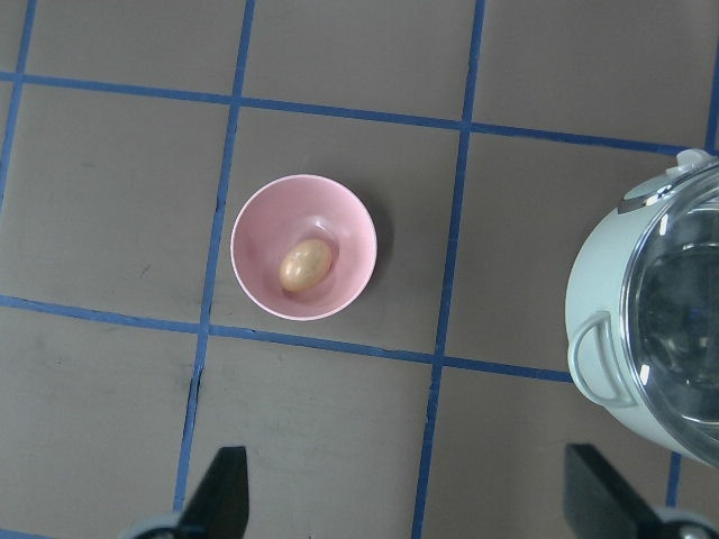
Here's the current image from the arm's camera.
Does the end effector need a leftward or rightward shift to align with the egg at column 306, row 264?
Left
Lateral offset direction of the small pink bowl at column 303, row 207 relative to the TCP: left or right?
Left
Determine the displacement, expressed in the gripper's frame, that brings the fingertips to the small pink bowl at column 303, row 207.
Left: 7.1 cm, then up: 8.3 cm, then forward: 36.3 cm
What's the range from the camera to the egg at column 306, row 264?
50.1 cm
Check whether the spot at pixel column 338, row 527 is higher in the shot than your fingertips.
No
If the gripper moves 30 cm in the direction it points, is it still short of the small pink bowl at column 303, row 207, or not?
Yes
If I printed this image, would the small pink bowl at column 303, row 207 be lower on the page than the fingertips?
No
